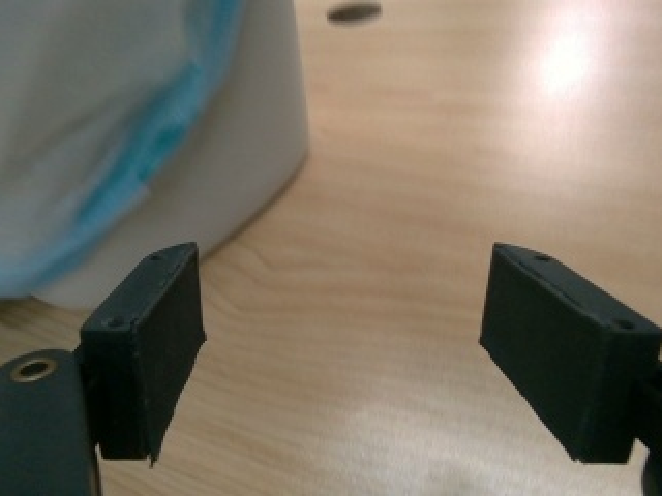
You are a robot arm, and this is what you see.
The spot at pixel column 435, row 344 sits 17.2 centimeters from the camera.
Ranking the spot at pixel column 263, row 424 and the bin wall at column 249, row 156 by depth, the farther comes out as the bin wall at column 249, row 156.
The depth of the spot at pixel column 46, row 335 is 19.5 centimeters.
Of the spot at pixel column 106, row 373 and the spot at pixel column 431, row 393, the one with the larger depth is the spot at pixel column 431, row 393.
Seen from the camera, the spot at pixel column 379, row 404 lies at a depth of 15.9 centimeters.
